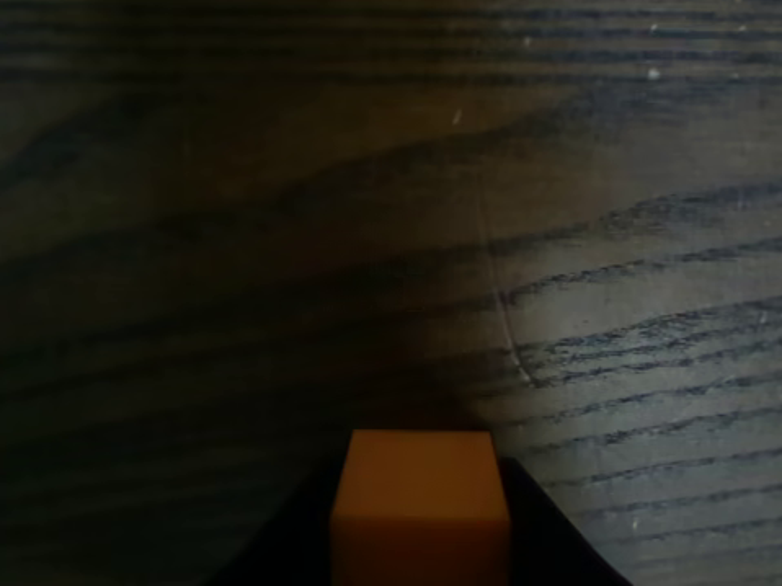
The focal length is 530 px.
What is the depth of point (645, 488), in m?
0.103
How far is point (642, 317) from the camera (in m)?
0.096
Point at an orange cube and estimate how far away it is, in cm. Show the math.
Pixel: (418, 518)
Edge pixels: (333, 508), (506, 508)
Size in pixels = 506 − 333 = 173 px
Physical size ≈ 2.6 cm
Distance from the camera = focal length × physical size / size in pixels = 530 × 2.6 / 173 = 8.0 cm
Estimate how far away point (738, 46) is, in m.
0.086
